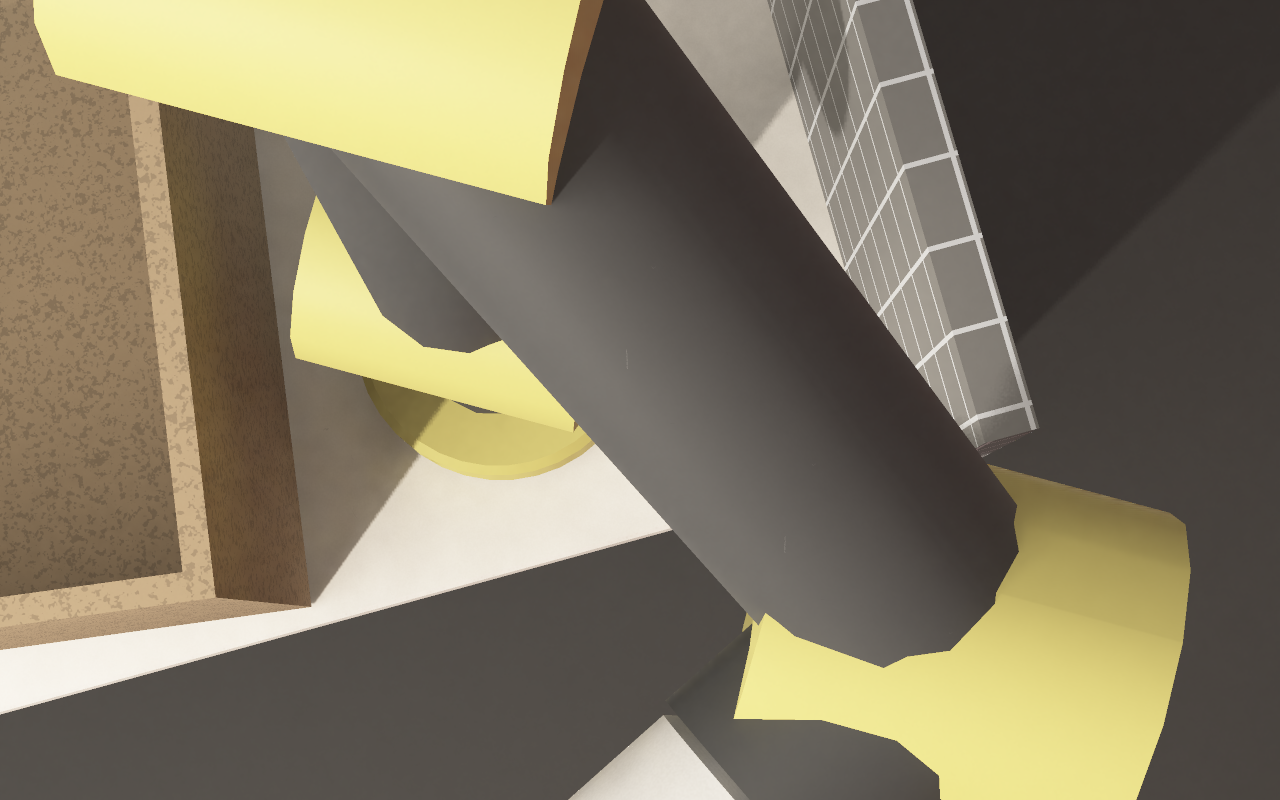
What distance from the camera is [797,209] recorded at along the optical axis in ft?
1.614

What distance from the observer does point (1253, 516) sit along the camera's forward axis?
179.2 centimetres

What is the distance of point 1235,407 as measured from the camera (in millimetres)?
1803

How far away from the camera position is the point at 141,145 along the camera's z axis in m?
0.749

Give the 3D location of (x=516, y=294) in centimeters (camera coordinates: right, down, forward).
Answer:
(-2.7, -2.3, 46.1)

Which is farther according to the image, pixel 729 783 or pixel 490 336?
pixel 490 336

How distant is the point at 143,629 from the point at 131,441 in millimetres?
85

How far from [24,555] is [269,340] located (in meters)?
0.148

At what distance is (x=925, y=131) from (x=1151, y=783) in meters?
1.137

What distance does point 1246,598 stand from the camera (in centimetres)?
178.5

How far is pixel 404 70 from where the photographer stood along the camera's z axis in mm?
403

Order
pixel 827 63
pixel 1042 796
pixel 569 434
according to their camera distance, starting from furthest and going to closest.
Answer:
pixel 569 434, pixel 827 63, pixel 1042 796

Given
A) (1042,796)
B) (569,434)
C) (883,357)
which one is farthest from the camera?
(569,434)

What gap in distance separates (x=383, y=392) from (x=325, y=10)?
0.537m

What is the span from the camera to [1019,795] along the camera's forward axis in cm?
55.0

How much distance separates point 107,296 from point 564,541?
0.235 metres

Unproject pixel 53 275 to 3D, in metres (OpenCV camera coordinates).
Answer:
(-0.266, -0.056, 0.963)

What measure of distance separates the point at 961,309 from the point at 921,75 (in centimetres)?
8.6

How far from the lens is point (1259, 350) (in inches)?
71.19

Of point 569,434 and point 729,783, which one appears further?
point 569,434

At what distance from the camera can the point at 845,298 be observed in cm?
49.9

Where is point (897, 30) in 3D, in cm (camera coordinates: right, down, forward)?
(9.3, -13.3, 76.4)

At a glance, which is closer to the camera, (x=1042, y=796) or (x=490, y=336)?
(x=1042, y=796)
